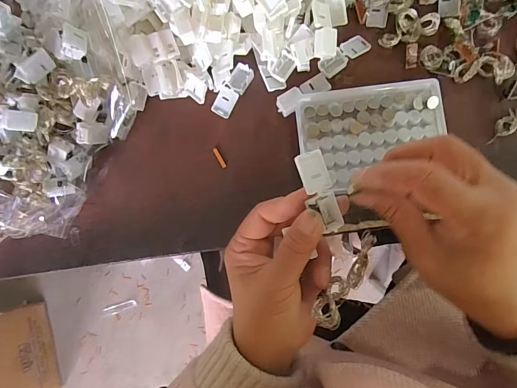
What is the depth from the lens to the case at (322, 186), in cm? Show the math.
Opposite edges: (307, 152), (331, 233)
True span across the view ≈ 5.8 cm
Span in the image = √((331 − 307)² + (233 − 152)²) = 84 px
Focal length ≈ 350 px
Distance = focal length × true span / span in the image = 350 × 5.8 / 84 = 24.2 cm
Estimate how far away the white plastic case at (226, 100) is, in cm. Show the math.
Opposite edges: (231, 89), (218, 115)
True span across the view ≈ 3.0 cm
Span in the image = √((231 − 218)² + (115 − 89)²) = 29 px
Distance = focal length × true span / span in the image = 350 × 3.0 / 29 = 36.2 cm
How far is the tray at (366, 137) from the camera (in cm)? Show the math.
Opposite edges: (299, 145), (445, 121)
True span across the view ≈ 13.6 cm
Span in the image = √((445 − 299)² + (145 − 121)²) = 148 px
Distance = focal length × true span / span in the image = 350 × 13.6 / 148 = 32.2 cm
